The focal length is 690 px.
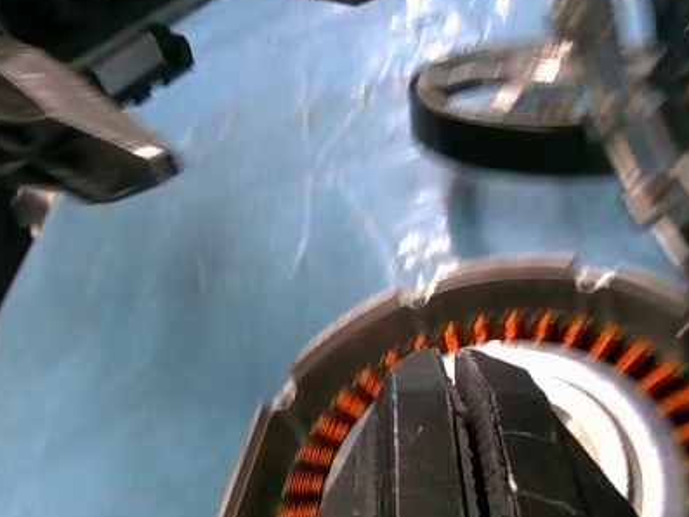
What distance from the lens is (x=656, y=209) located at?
11.1 centimetres

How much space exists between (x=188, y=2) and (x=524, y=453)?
151 mm

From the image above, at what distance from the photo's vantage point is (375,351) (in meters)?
0.143

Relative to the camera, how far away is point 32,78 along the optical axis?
0.115 m

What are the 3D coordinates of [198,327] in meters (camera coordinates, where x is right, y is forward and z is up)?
(-0.044, 0.210, -0.021)

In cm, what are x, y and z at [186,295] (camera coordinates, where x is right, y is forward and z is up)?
(-5.1, 22.4, -1.3)

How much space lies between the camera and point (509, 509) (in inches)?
2.42

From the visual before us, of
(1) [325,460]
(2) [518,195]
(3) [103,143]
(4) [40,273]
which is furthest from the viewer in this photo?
(4) [40,273]

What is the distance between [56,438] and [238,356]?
5.8 centimetres

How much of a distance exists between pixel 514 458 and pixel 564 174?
11.6cm

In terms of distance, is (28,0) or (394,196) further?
(394,196)

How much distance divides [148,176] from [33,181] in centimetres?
3.1

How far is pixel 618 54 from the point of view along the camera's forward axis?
0.107 meters

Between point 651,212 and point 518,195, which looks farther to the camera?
point 518,195

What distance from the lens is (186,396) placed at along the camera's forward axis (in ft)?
0.624

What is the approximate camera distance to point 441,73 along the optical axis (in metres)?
0.210

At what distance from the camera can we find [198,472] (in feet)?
0.553

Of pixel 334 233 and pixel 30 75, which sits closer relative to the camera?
pixel 30 75

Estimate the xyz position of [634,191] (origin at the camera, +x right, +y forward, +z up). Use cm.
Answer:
(4.9, 11.4, 1.1)

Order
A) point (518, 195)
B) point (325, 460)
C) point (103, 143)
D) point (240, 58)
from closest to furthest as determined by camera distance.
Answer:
point (103, 143) → point (325, 460) → point (518, 195) → point (240, 58)

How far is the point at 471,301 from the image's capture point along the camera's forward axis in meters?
0.140

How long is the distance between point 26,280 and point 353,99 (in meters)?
0.143
